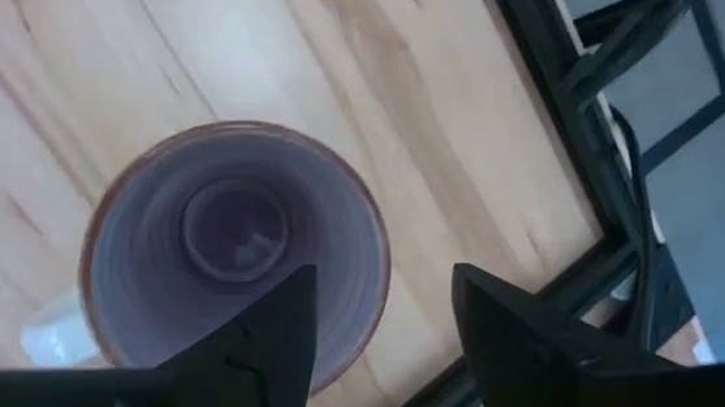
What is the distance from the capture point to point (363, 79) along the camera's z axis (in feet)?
0.764

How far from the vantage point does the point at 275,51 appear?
217 mm

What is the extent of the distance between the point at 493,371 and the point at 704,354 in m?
0.344

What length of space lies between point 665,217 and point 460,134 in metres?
1.421

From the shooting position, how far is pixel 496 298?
83 mm

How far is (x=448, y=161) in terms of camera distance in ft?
0.826

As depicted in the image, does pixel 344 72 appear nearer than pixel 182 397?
No

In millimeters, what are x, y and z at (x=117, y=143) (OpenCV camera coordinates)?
(-116, -28, 195)

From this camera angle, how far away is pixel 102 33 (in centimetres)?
19.0

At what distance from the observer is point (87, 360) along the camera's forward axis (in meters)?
0.194

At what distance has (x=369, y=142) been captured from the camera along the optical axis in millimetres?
235

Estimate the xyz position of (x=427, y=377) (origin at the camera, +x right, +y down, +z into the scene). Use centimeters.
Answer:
(3.9, 10.5, 25.5)

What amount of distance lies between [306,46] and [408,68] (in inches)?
2.32

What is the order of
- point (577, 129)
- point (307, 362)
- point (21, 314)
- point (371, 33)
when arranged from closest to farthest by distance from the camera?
point (307, 362) → point (21, 314) → point (371, 33) → point (577, 129)

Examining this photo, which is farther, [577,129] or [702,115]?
[702,115]

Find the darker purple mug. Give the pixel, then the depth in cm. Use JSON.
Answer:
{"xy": [233, 251], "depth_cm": 21.2}

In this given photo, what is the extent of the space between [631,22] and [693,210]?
4.747 feet

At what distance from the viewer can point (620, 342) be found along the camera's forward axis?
6.6 cm
